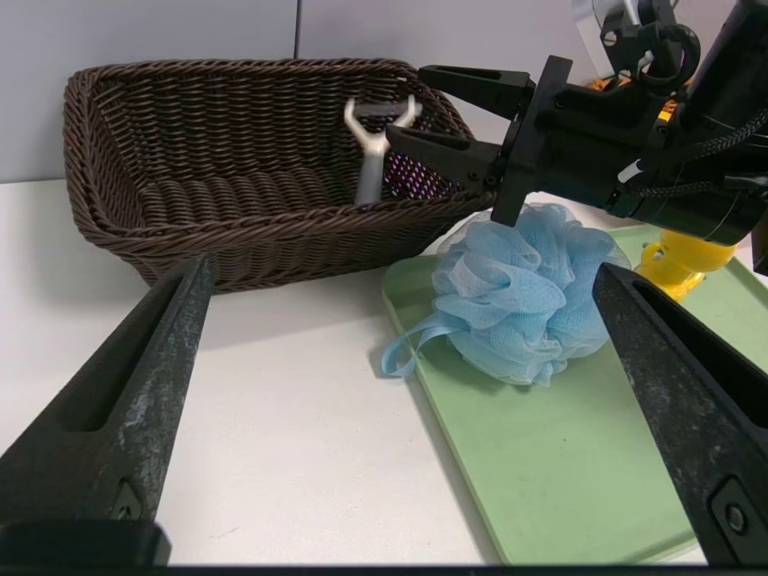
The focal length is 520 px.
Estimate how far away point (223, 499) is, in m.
0.305
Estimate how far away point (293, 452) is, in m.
0.330
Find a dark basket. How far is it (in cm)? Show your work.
Pixel: (214, 154)
Edge pixels: (276, 60), (280, 284)
Size in pixels = sqrt((280 - 276)^2 + (284 - 60)^2) = 224 px
True size: about 19.1 cm
Depth = focal length * true size / size in pixels = 520 * 19.1 / 224 = 44.3 cm
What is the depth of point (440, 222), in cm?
38.1
